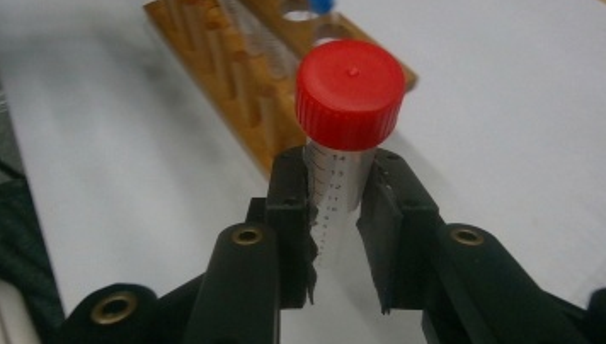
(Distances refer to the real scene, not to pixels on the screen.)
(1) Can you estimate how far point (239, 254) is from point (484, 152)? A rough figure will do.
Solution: approx 23 cm
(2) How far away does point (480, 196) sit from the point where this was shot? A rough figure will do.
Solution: Roughly 24 cm.
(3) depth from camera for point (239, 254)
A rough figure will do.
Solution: Approximately 7 cm.
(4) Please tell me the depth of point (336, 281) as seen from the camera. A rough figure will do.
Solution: Approximately 21 cm.
